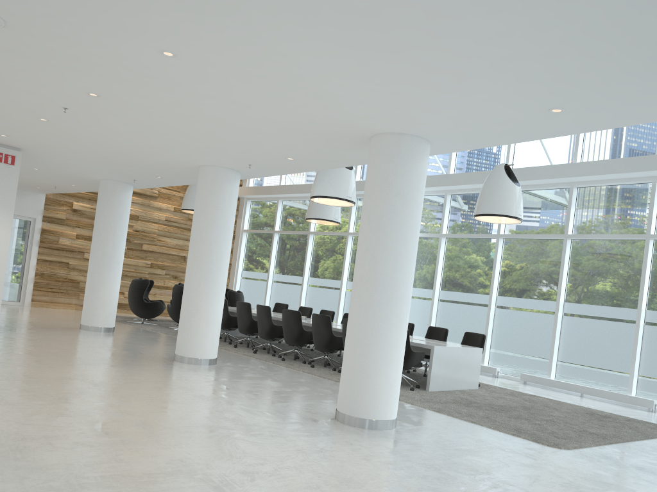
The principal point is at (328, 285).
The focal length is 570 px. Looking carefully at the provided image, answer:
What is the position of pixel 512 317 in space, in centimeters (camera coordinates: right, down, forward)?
(410, 71, 1264)

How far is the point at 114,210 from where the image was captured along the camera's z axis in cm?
1155

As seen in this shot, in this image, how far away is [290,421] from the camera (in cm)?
577

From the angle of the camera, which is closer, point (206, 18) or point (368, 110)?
point (206, 18)

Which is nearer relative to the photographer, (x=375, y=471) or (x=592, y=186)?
(x=375, y=471)

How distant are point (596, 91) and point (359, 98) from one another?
1.92 meters

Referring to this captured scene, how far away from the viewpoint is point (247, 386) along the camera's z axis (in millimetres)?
7464

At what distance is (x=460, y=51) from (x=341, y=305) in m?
12.6

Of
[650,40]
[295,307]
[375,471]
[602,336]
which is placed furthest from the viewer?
[295,307]

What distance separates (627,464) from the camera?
228 inches

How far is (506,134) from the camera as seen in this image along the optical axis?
5.54m

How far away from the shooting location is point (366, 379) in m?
5.90

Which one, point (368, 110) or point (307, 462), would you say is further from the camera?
point (368, 110)

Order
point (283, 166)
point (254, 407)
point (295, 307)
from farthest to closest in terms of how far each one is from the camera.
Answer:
1. point (295, 307)
2. point (283, 166)
3. point (254, 407)

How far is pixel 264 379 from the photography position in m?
8.21

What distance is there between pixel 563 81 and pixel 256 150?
4.29 metres

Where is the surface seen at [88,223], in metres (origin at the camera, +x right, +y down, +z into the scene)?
(-6.88, -1.78, 16.28)

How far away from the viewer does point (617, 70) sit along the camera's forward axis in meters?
3.89

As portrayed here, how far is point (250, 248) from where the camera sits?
19.4 metres

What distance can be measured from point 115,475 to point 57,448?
0.69 meters

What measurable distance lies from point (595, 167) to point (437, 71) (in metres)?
8.09

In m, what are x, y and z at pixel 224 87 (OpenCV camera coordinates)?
(-0.95, -1.82, 5.23)

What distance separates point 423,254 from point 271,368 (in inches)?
257
